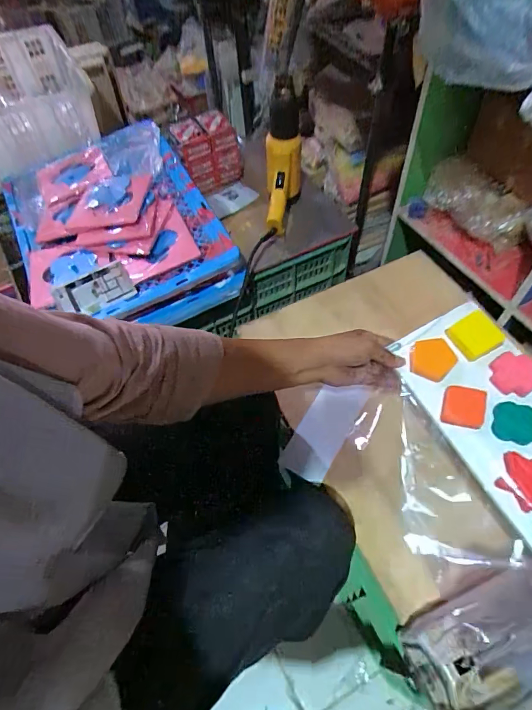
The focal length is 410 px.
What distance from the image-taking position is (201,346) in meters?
0.42

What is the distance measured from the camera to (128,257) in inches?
28.72

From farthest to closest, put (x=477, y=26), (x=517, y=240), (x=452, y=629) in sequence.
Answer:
(x=517, y=240) > (x=477, y=26) > (x=452, y=629)

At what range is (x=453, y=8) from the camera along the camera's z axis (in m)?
0.49

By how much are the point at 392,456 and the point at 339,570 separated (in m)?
0.17

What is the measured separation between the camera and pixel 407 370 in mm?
522

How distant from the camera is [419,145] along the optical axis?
77.1 centimetres

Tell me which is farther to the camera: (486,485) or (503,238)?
(503,238)

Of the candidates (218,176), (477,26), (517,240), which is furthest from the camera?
(218,176)

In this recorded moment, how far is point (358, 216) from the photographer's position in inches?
42.13

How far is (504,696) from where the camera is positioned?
0.39 metres

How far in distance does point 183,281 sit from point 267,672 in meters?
0.70

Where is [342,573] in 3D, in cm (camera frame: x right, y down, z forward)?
(9.4, 26.9, 50.3)

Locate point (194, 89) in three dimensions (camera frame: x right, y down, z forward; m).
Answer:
(-0.266, -0.983, 1.510)

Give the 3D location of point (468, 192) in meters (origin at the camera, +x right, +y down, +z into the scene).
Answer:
(0.350, -0.281, 0.703)

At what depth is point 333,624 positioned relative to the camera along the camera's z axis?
2.465ft

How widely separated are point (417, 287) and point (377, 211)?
479 millimetres

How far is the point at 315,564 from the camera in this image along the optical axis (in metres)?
0.51

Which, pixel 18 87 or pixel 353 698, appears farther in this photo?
pixel 18 87

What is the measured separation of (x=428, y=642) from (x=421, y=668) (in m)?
0.04

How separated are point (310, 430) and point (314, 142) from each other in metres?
0.93

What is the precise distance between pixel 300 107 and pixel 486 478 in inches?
43.57

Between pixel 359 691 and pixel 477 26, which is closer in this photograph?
pixel 477 26
